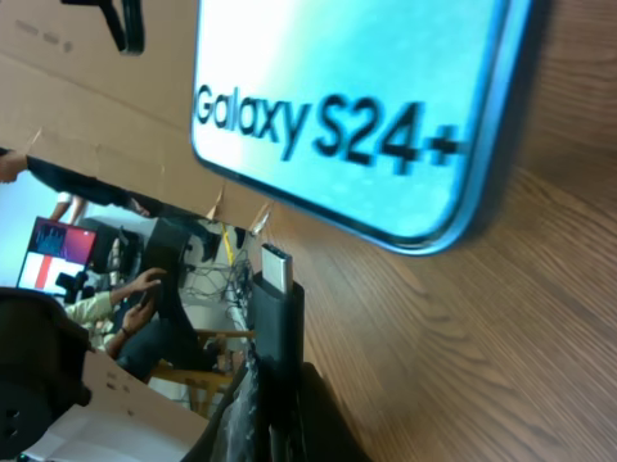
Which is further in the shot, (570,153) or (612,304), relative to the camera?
(570,153)

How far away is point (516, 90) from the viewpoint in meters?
0.043

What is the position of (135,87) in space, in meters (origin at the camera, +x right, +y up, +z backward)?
(-0.293, 0.243, -0.691)

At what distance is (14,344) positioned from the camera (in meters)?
0.238

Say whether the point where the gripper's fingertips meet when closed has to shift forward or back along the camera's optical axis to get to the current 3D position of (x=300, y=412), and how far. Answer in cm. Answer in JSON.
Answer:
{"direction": "back", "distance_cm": 2.4}

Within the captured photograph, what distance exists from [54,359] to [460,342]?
355 millimetres

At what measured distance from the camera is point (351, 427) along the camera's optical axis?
1.700 ft

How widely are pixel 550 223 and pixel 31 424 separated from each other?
41.9 cm

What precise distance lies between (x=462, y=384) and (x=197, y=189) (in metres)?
0.604

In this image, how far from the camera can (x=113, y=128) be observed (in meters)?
0.712

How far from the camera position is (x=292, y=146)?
0.220 ft

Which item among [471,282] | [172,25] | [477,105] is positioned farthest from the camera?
[172,25]

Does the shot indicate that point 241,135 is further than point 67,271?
No

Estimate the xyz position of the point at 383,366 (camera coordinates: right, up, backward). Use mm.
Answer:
(89, -161, -501)

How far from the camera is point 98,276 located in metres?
2.563

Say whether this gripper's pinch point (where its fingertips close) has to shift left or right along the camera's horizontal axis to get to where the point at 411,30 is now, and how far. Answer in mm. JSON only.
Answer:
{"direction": "right", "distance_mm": 16}

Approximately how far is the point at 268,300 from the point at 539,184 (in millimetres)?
391

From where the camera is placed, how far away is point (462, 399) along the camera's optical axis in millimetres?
403

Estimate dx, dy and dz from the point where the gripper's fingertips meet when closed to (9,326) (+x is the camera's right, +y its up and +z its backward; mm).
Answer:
(-181, -25, -154)

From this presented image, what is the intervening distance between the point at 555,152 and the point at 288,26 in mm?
404

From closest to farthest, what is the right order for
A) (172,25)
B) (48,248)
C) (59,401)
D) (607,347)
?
(59,401)
(607,347)
(172,25)
(48,248)

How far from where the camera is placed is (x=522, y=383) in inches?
14.20

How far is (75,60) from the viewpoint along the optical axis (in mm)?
642

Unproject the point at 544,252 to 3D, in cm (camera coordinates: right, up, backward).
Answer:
(20.9, -1.9, -37.7)

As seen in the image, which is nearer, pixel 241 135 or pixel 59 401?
pixel 241 135

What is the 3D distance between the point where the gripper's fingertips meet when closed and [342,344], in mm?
500

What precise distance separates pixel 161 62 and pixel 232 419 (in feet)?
2.403
